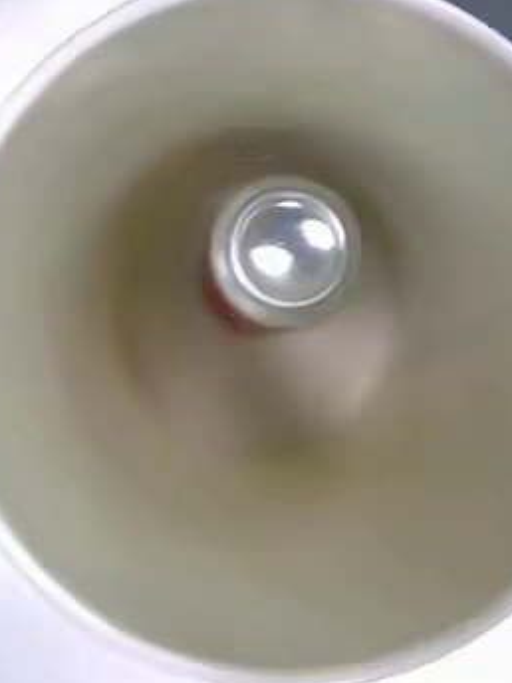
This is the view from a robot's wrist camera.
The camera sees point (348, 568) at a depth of eleven inches.
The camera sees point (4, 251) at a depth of ten inches.
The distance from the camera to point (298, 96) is eleven inches.
